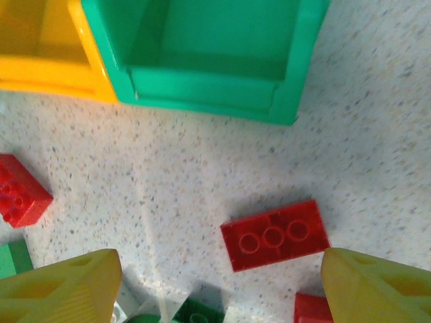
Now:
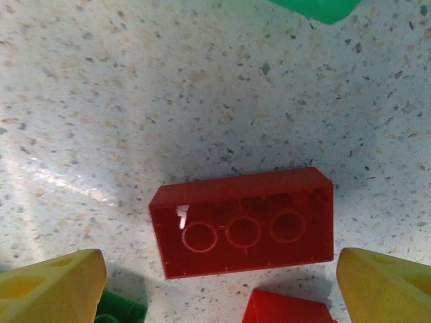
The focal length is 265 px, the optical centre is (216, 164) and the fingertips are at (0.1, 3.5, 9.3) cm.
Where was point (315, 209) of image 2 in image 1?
[312, 218]
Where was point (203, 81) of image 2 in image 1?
[241, 161]
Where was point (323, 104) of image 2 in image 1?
[308, 162]
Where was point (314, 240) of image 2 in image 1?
[316, 238]
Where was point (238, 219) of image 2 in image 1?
[269, 229]
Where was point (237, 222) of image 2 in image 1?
[269, 231]
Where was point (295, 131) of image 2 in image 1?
[296, 179]
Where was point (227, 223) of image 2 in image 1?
[263, 232]
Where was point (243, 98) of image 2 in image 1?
[263, 166]
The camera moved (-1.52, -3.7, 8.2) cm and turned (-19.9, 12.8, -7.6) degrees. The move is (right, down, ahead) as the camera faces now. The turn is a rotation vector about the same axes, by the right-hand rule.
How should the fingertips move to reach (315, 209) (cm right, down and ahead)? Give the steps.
Match in image 1: (312, 218)
Lens distortion: small
Corrected for the turn = (312, 218) rotated by (19.9, -12.8, 7.6) degrees = (246, 132)
Parallax in y = 132 − 209 = -77 px
Pixels from centre = 132 − 164 = -32 px
Depth = (focal length × move down − pixels from centre × move ahead) / parallax = (265 × (-3.7) − (-32) × 8.2) / (-77) = (-980.5 − (-262.4)) / (-77) = -718.1 / (-77) = 9.3 cm
Right of the camera = (x − centre x) × depth / focal length = (315 − 216) × 9.3 / 265 = 3.5 cm
Down from the camera = (y − centre y) × depth / focal length = (209 − 164) × 9.3 / 265 = 1.6 cm
Offset = (right, down, depth) − fingertips = (3.5, 1.6, 9.3) − (0.1, 3.5, 9.3) = (3.4, -1.9, 0.0) cm
Between the fingers? maybe
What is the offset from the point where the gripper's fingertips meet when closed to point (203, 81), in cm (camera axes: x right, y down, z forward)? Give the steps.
Match in image 1: (241, 161)
Lens distortion: small
Corrected for the turn = (241, 161) rotated by (19.9, -12.8, 7.6) degrees = (187, 64)
Parallax in y = 64 − 81 = -17 px
Pixels from centre = 64 − 164 = -100 px
Depth = (focal length × move down − pixels from centre × move ahead) / parallax = (265 × (-3.7) − (-100) × 8.2) / (-17) = (-980.5 − (-820)) / (-17) = -160.5 / (-17) = 9.4 cm
Right of the camera = (x − centre x) × depth / focal length = (203 − 216) × 9.4 / 265 = -0.5 cm
Down from the camera = (y − centre y) × depth / focal length = (81 − 164) × 9.4 / 265 = -2.9 cm
Offset = (right, down, depth) − fingertips = (-0.5, -2.9, 9.4) − (0.1, 3.5, 9.3) = (-0.6, -6.4, 0.1) cm
Between the fingers? no
